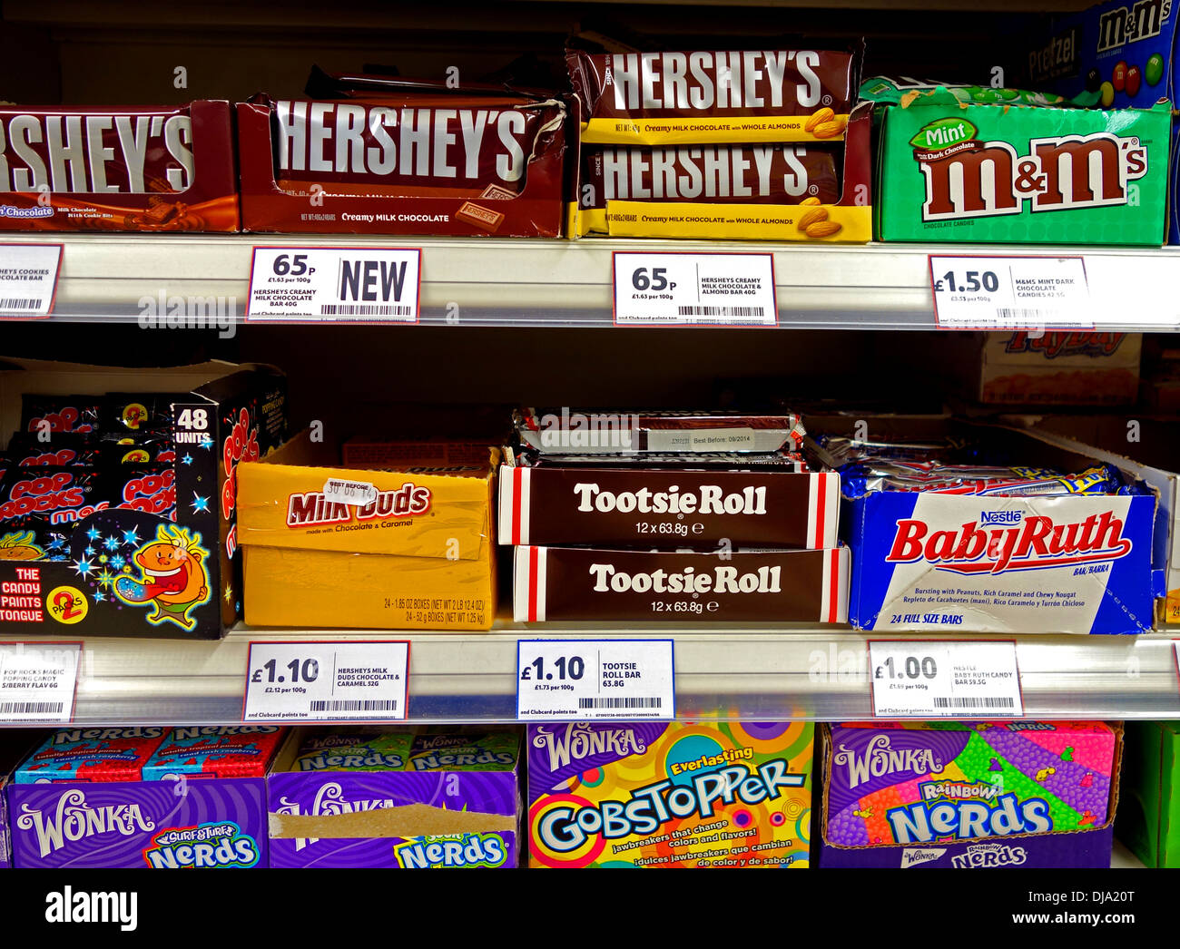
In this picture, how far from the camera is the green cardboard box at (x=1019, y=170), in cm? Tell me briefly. I'd say 61.8 cm.
